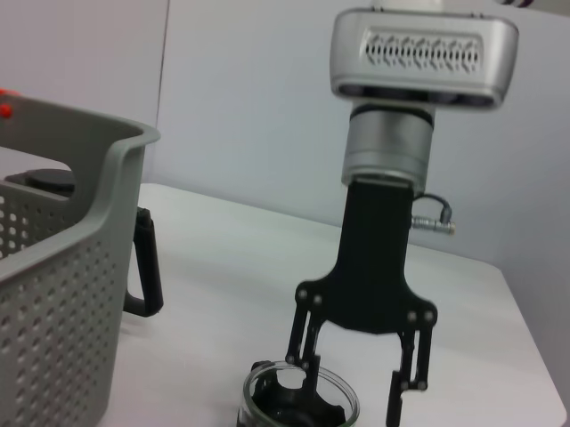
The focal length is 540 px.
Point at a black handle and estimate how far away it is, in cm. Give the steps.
Location: (147, 307)
Endpoints: (142, 316), (154, 232)
Size in pixels = √((154 - 142)² + (316 - 232)²) = 85 px
Actual size ≈ 7.4 cm
Depth = focal length · actual size / size in pixels = 540 · 7.4 / 85 = 47.0 cm
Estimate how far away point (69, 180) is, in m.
0.44
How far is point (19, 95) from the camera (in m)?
0.36
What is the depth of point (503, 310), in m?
0.66
